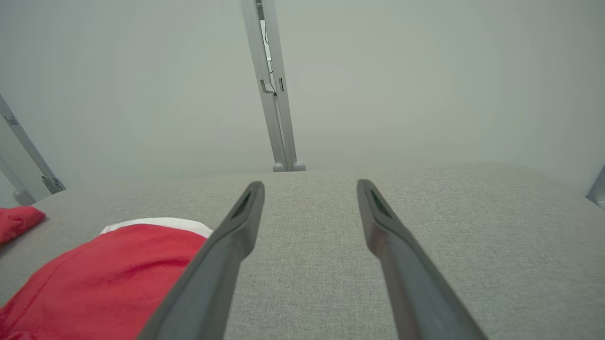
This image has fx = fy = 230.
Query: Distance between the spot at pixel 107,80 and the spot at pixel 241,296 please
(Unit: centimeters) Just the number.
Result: 82.9
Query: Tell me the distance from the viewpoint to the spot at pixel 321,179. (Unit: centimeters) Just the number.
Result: 41.7
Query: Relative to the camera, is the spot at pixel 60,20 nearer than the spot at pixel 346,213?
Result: No.
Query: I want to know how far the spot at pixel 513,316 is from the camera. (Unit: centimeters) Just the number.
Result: 18.8
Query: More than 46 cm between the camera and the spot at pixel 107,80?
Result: Yes.
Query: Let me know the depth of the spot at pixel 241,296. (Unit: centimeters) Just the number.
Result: 23.2
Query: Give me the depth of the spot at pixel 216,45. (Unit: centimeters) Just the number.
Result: 61.5
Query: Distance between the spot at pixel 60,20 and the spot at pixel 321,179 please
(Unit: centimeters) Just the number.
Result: 88.8
